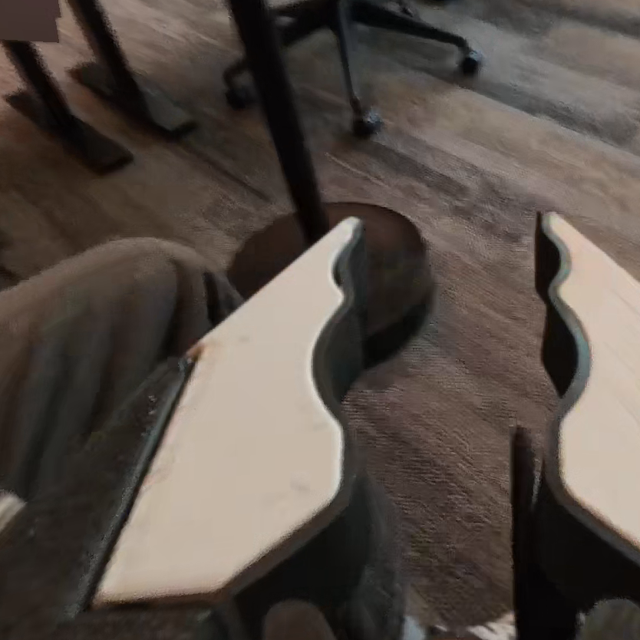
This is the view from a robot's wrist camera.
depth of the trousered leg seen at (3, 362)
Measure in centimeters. It's 39.8cm away.
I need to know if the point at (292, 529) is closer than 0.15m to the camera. yes
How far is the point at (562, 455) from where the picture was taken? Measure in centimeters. Somewhere near 7.2cm.
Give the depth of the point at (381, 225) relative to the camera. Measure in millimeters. Depth: 1173mm.
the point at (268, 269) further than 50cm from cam yes
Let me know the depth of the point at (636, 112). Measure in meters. The depth is 1.366m.
